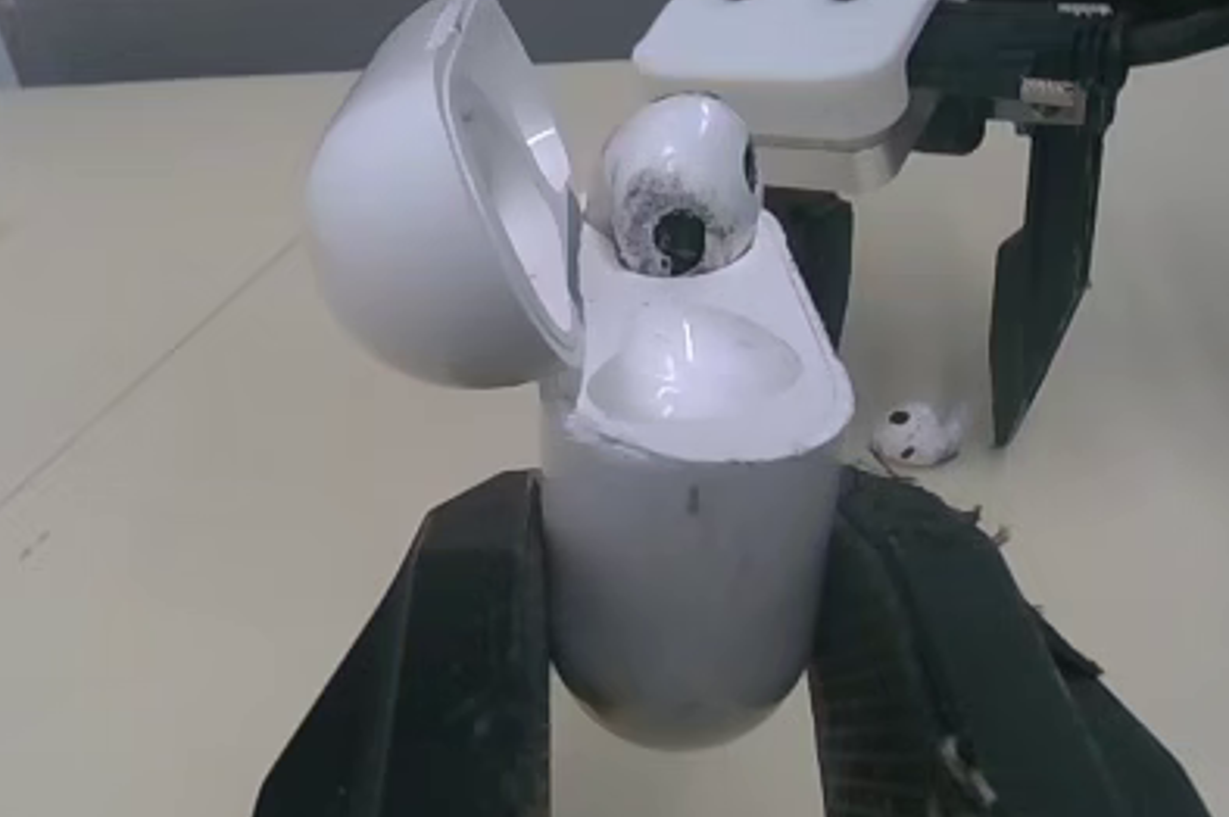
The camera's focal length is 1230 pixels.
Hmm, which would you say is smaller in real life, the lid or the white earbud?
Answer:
The white earbud.
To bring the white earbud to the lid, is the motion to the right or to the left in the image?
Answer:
Left.
